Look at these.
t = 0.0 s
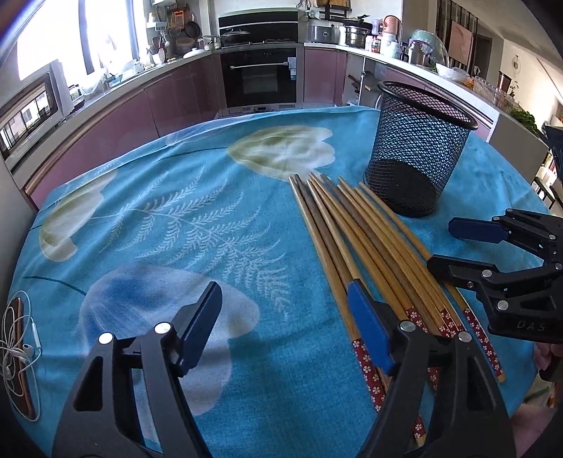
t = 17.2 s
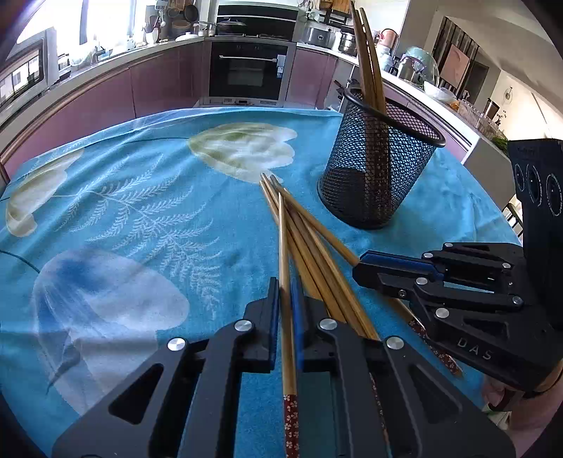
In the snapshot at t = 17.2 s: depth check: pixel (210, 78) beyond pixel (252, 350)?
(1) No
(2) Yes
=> (2)
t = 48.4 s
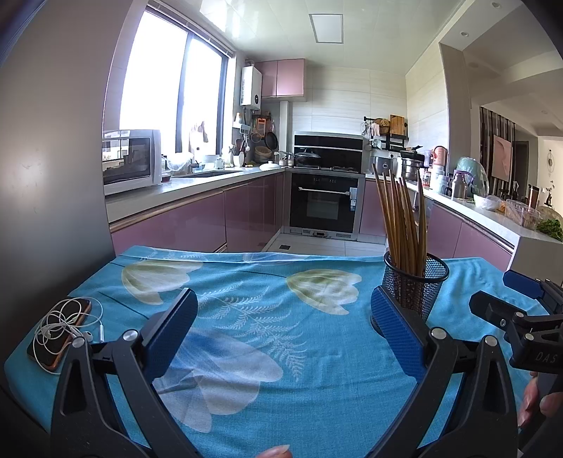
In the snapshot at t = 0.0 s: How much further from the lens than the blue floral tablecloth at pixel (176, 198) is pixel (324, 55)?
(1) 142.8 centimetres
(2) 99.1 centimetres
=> (1)
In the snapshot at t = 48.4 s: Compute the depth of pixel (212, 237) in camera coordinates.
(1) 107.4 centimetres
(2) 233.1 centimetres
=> (1)
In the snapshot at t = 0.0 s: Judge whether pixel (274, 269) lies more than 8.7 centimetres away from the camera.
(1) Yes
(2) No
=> (1)
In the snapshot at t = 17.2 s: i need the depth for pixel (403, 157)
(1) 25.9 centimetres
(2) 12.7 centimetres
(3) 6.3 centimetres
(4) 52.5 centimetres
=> (2)
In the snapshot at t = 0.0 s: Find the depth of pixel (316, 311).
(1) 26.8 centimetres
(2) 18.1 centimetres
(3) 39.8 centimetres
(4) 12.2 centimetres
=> (4)
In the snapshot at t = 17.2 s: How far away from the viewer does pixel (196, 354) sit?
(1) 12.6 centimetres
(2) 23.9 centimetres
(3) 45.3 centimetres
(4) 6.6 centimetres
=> (4)
